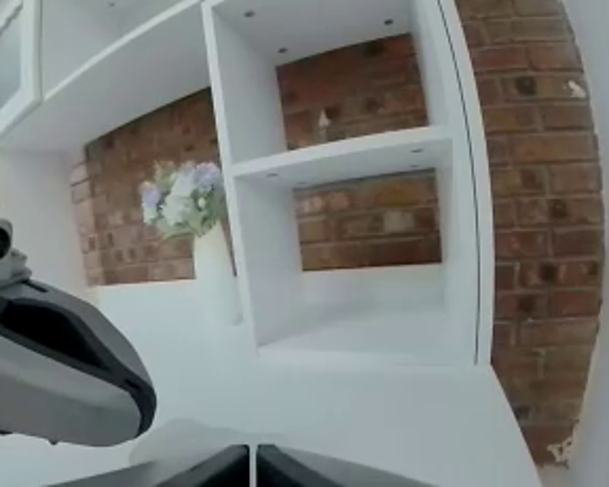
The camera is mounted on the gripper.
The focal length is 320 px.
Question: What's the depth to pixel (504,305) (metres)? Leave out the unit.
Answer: 0.601

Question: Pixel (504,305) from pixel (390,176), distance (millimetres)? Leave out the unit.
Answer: 345

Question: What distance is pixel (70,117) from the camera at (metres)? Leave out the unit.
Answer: 0.619

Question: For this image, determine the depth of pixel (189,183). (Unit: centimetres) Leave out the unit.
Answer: 51.5

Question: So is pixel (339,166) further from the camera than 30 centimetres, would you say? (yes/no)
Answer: Yes

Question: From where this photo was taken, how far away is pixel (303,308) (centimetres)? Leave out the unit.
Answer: 59.8

